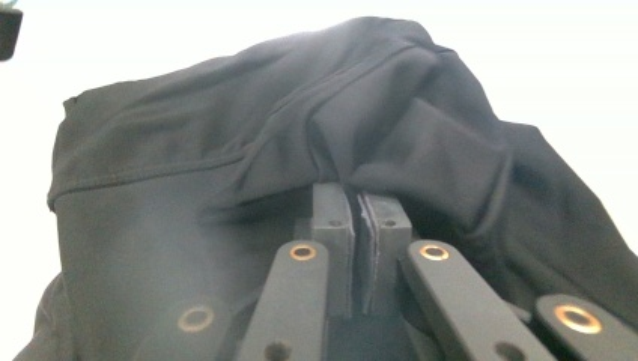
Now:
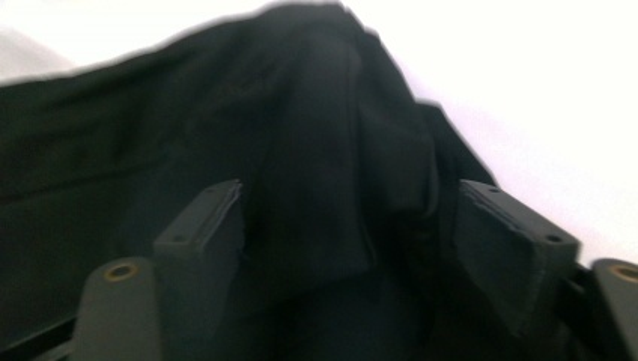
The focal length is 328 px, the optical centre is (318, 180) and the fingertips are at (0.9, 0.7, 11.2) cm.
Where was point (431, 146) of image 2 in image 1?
[507, 156]
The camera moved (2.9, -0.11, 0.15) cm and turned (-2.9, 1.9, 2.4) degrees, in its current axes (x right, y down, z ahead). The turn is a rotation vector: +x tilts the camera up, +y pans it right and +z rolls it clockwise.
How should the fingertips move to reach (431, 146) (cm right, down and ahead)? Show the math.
Match in image 1: (507, 156)
Lens distortion: small
Without the rotation = (507, 156) rotated by (2.9, -1.9, -2.4) degrees = (492, 132)
Disparity in x = 492 - 431 = 61 px
Pixels from centre = 492 - 318 = 174 px
Depth = (focal length · move right - pixels from centre · move ahead) / disparity = (328 · 2.9 - 174 · 0.15) / 61 = (951.2 - 26.1) / 61 = 925.1 / 61 = 15.2 cm
Right of the camera = (x - centre x) · depth / focal length = (431 - 318) · 15.2 / 328 = 5.2 cm
Down from the camera = (y - centre y) · depth / focal length = (146 - 180) · 15.2 / 328 = -1.6 cm
Offset = (right, down, depth) - fingertips = (5.2, -1.6, 15.2) - (0.9, 0.7, 11.2) = (4.3, -2.3, 4.0) cm
Between the fingers? no
